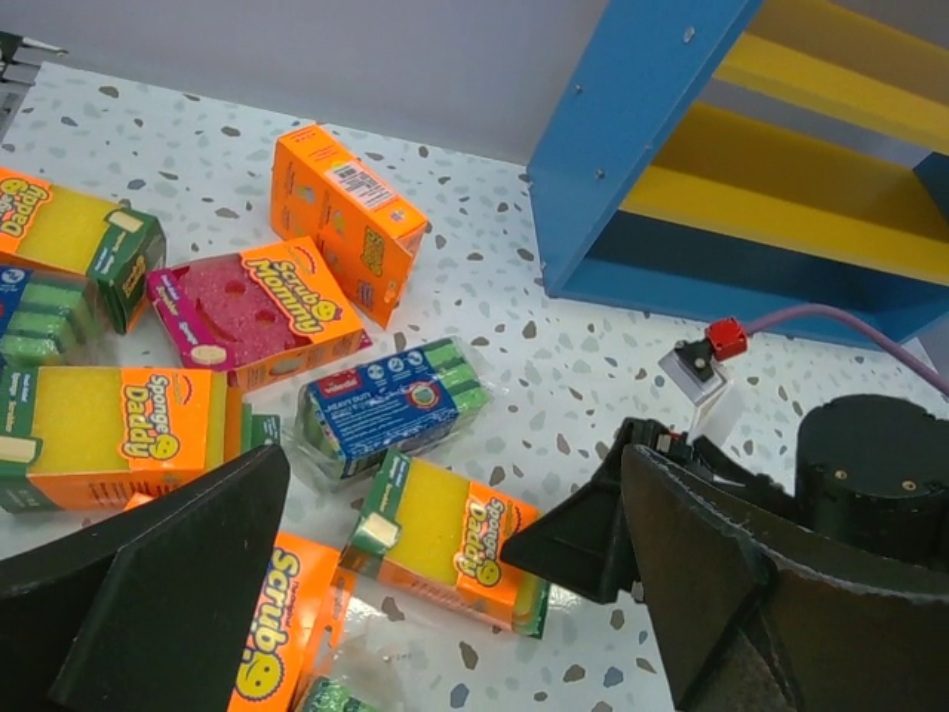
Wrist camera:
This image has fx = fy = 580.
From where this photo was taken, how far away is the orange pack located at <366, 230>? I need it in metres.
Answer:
About 0.455 m.
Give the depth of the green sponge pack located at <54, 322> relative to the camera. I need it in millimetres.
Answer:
It's 356 mm away.
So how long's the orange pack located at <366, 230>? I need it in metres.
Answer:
It's about 0.151 m long.
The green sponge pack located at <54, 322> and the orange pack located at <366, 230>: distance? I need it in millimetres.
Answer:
217 mm
